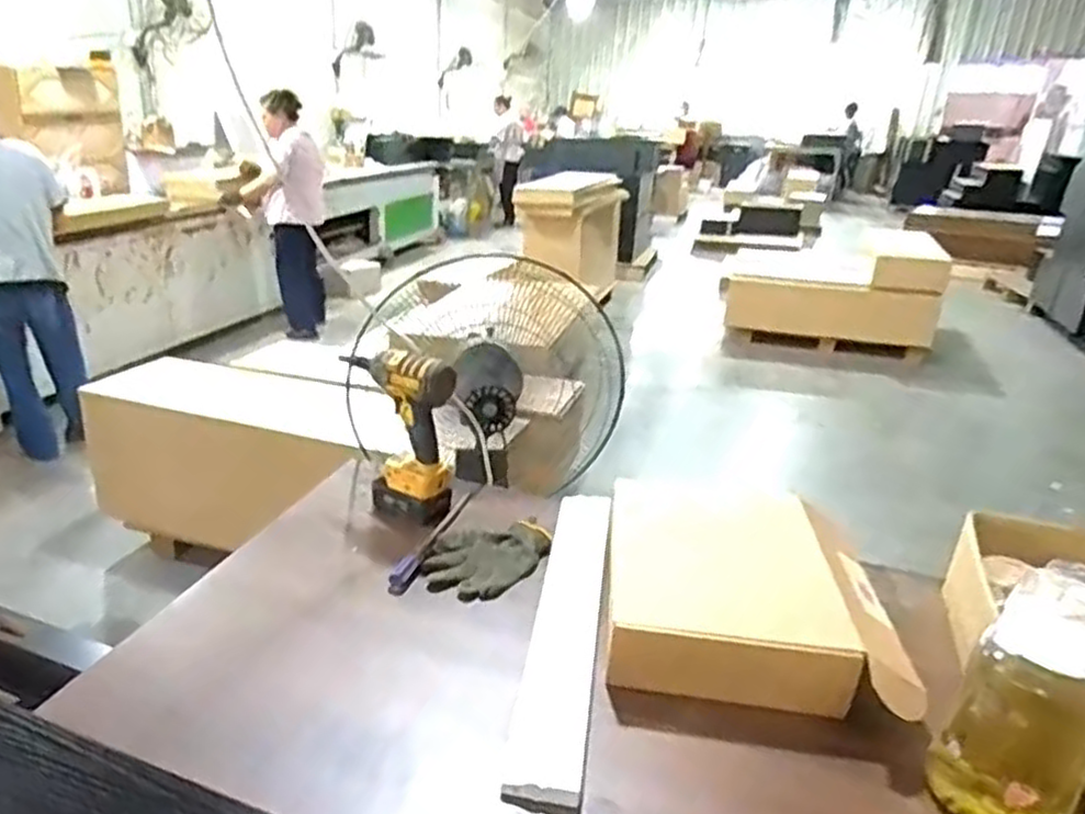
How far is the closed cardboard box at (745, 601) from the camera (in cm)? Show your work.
Endpoints: (604, 678), (920, 678)
Actual span: about 39.3 cm
Apparent span = 920 - 604 = 316 px
Focal length: about 780 px
Depth = focal length * actual span / apparent span = 780 * 39.3 / 316 = 97.0 cm
